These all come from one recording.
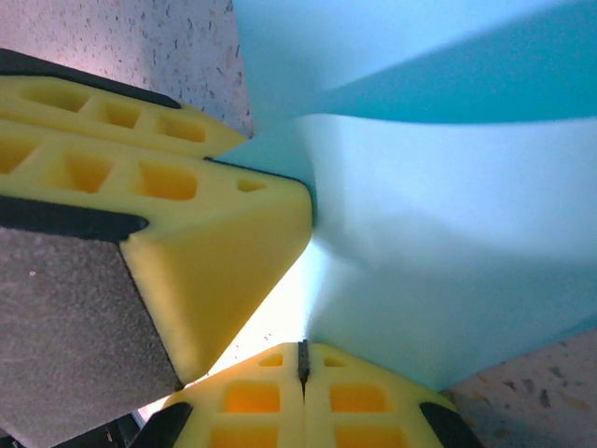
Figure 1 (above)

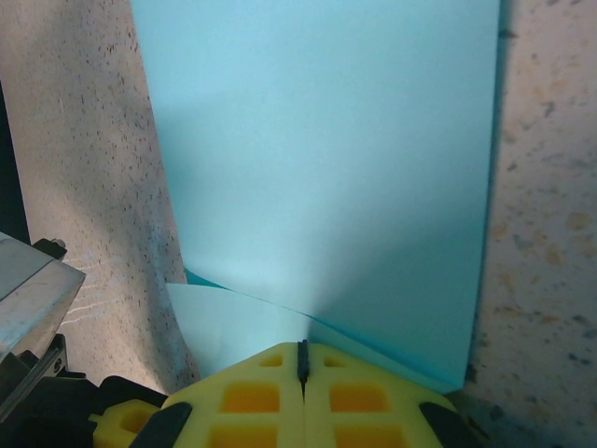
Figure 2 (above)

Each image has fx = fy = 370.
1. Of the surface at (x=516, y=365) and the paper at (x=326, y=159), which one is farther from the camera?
paper at (x=326, y=159)
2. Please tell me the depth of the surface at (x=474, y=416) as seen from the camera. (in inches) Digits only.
2.6
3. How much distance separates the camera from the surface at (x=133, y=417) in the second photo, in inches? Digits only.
5.5
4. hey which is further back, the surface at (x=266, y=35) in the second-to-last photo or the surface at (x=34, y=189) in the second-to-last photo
surface at (x=266, y=35) in the second-to-last photo
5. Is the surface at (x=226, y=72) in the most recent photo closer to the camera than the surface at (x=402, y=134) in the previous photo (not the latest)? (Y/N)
N
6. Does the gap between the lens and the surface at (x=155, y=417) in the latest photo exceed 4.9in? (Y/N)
N
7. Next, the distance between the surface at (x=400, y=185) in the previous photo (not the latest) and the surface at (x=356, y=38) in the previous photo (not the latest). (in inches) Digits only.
1.0
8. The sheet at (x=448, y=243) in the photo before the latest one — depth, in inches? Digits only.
2.3
